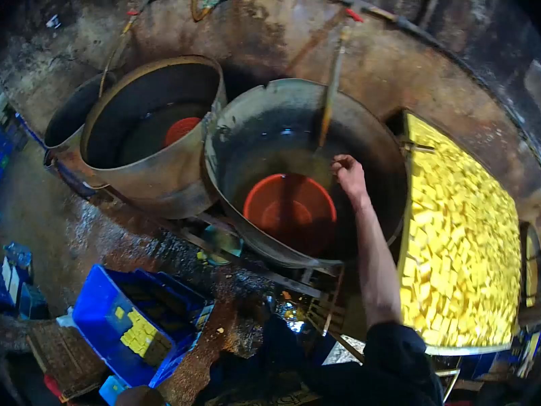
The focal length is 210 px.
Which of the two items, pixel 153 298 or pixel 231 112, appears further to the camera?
pixel 153 298

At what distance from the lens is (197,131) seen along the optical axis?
0.512 m

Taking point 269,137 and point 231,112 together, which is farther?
point 269,137

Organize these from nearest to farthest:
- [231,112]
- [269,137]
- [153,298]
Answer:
[231,112] → [153,298] → [269,137]

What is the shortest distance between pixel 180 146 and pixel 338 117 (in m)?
0.570

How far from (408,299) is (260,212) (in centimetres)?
59.0

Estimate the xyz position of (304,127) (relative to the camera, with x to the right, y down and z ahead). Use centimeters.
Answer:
(14.6, -32.5, 85.0)

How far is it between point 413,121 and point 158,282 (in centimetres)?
141.8

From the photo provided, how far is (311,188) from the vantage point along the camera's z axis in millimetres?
722

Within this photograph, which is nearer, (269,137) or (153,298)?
(153,298)

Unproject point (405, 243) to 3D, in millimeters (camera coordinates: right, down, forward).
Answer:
(432, 129, 560)

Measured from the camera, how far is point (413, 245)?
0.557 m

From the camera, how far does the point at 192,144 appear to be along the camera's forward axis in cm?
52.0

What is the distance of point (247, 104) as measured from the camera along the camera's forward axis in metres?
0.641

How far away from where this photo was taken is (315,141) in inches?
35.72

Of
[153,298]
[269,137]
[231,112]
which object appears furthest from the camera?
[269,137]

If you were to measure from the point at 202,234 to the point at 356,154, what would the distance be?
3.415ft

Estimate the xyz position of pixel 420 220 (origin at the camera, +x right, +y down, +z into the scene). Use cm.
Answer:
(53.1, 6.0, 59.9)

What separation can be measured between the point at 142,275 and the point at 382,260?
96.1 cm

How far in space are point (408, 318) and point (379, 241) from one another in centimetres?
36.8

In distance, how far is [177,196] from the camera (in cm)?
68.3

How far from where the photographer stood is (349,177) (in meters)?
0.435

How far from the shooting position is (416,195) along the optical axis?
0.635 m
